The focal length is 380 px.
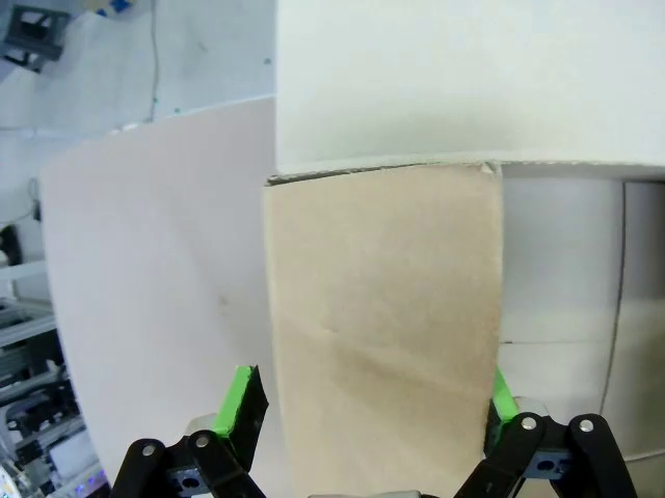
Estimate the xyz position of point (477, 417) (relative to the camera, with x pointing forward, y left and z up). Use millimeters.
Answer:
(128, -56, -63)

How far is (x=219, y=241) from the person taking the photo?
0.32 metres

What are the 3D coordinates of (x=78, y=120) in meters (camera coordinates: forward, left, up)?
(1.409, 1.189, 0.628)

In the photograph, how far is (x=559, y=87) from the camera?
147 millimetres

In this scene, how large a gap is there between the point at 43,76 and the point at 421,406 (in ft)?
7.88

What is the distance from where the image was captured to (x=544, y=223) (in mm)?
239

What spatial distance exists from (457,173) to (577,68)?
0.10 metres

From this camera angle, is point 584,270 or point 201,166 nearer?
point 584,270

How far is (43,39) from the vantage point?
1336mm

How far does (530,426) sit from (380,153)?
13.7cm

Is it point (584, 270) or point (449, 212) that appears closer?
point (449, 212)

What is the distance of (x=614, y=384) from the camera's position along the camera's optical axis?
0.23 metres

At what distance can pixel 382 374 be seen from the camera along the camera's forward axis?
162 mm

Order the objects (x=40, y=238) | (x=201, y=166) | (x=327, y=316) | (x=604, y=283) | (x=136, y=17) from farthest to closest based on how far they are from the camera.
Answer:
(x=40, y=238)
(x=136, y=17)
(x=201, y=166)
(x=604, y=283)
(x=327, y=316)

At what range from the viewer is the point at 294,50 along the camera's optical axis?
18.6 centimetres

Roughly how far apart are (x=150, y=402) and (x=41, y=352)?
1522 mm

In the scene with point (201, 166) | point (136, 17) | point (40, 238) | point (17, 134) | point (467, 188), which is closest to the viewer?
point (467, 188)

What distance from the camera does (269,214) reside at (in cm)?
18.6

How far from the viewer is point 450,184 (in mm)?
133

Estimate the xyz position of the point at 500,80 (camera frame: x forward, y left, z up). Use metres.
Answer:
(0.156, -0.081, 0.084)

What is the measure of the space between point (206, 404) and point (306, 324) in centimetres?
24.5

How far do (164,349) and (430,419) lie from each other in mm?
312

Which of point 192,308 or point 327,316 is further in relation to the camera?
point 192,308
